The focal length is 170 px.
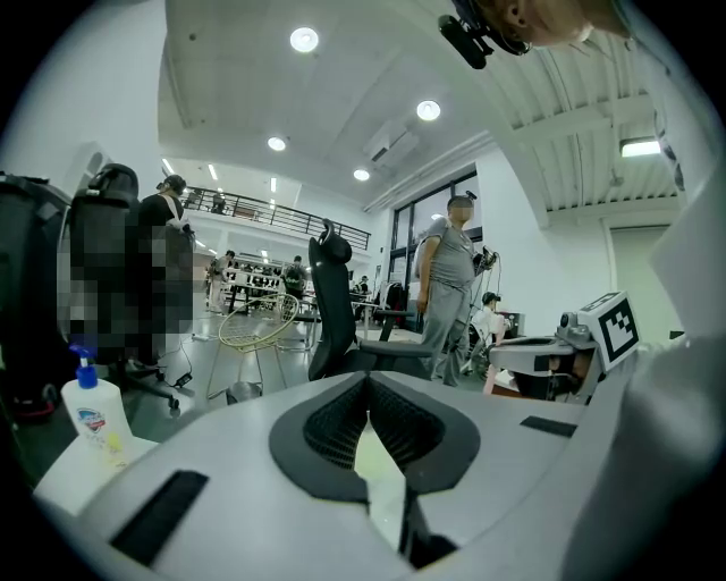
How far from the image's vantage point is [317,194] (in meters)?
5.902

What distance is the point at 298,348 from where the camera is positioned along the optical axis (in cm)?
208.2

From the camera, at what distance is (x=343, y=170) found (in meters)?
5.405

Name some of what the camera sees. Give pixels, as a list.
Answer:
- pump bottle [87, 414]

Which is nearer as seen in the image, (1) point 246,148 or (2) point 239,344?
(2) point 239,344

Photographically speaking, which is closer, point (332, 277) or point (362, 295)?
point (332, 277)

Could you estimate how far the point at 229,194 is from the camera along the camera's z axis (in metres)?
4.183

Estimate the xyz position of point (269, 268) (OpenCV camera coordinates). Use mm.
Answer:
(-3179, -707, 5319)

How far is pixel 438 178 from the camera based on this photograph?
4.225m

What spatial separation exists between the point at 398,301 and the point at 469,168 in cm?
426.5

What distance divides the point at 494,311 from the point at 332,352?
245.7 cm

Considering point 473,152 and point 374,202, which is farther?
point 374,202

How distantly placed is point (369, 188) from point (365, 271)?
3.330 metres

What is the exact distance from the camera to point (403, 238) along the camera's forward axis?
228.28 inches

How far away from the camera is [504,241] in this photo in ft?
8.820

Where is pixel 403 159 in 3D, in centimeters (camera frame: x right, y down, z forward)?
(127.5, -421.1, 468.7)

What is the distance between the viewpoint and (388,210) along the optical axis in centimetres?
611.4

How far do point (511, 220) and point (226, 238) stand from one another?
7.087 meters
